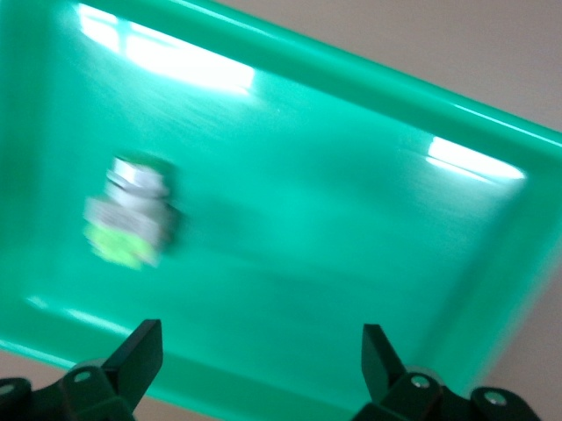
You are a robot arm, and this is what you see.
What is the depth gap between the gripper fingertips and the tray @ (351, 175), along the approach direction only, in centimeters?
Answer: about 5.4 cm
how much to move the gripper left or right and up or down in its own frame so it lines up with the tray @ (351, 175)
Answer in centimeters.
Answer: right: 5.2 cm; up: 8.2 cm
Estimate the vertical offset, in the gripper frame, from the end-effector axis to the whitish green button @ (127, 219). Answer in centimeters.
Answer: up: 5.6 cm
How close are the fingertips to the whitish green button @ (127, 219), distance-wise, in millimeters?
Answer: about 103 mm
